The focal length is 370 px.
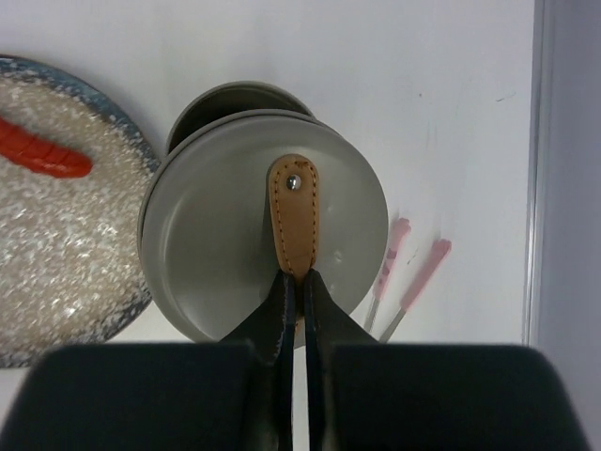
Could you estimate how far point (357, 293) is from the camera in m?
0.163

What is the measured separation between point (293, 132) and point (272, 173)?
17 millimetres

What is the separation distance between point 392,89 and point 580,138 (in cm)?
28.0

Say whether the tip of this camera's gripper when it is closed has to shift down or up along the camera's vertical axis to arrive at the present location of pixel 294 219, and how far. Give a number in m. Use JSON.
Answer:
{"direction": "up", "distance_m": 0.023}

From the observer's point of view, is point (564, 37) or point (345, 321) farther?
point (564, 37)

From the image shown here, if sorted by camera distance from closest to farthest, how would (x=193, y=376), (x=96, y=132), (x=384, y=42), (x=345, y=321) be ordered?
(x=193, y=376), (x=345, y=321), (x=96, y=132), (x=384, y=42)

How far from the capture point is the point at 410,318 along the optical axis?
1.515 feet

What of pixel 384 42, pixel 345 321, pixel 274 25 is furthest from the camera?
pixel 384 42

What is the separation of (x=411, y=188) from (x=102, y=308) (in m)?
0.357

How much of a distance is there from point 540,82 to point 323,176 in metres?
0.485

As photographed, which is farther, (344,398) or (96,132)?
(96,132)

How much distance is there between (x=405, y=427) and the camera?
30mm

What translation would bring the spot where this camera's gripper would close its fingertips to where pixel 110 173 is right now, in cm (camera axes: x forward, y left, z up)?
(19.4, 18.1, 7.2)

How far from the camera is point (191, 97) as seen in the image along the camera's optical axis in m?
0.359

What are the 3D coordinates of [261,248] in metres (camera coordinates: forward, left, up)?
(0.146, 0.017, -0.007)

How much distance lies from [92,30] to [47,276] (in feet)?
0.756

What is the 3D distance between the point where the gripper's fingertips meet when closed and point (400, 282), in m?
0.327

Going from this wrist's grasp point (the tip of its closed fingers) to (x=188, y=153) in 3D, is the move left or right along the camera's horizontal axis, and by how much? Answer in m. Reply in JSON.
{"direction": "left", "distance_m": 0.040}

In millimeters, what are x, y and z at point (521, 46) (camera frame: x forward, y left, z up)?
(449, -268, 226)

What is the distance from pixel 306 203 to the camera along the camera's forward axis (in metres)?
0.135

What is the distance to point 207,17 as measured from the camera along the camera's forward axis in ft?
1.154

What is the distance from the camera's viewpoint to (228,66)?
0.363 metres

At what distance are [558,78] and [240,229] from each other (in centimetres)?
54.8

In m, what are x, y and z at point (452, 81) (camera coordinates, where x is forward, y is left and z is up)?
(0.430, -0.174, 0.174)

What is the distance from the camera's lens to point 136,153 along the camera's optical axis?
342 millimetres

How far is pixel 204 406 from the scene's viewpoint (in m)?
0.031

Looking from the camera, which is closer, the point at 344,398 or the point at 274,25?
the point at 344,398
